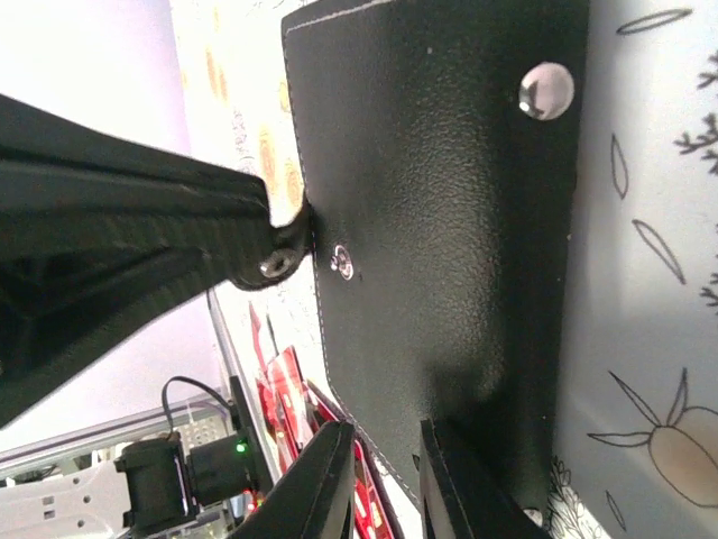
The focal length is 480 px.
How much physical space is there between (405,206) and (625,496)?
58mm

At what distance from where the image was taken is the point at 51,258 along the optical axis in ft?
0.396

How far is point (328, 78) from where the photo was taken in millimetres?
100

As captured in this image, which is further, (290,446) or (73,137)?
(290,446)

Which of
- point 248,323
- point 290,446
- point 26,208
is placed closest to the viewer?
point 26,208

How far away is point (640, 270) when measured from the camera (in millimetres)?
62

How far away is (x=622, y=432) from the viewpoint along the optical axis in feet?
0.228

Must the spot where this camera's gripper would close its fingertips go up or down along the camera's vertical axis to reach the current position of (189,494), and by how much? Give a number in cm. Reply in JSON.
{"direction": "down", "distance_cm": 18.6}

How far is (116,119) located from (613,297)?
2.045ft

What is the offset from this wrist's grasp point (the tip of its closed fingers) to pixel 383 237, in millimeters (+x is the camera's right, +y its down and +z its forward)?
(-2, -41, 1)

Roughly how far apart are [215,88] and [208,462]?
1.197ft

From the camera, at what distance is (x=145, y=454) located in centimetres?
46.8

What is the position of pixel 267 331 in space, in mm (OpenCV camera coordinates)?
(-63, 43, 339)

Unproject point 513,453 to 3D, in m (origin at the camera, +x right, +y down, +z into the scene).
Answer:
(0.026, 0.031, 0.080)

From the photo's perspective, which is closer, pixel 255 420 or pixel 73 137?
pixel 73 137

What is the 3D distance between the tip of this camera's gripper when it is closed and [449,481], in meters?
0.029

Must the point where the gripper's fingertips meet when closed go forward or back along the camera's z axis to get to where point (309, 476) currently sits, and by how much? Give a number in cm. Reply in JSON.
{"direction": "back", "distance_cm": 2.6}

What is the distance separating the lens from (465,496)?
61mm

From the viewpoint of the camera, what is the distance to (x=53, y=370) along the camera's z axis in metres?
0.108

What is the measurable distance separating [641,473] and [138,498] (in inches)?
19.04

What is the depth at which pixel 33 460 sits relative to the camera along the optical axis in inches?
30.79

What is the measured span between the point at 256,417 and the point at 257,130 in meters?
0.350

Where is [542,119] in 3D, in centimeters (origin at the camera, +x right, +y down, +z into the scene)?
(2.4, -1.9, 6.1)

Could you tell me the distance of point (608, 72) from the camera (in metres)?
0.060

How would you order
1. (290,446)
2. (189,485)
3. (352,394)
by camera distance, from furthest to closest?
(189,485) > (290,446) > (352,394)

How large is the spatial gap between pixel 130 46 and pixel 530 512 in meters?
0.602

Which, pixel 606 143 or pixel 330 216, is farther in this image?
pixel 330 216
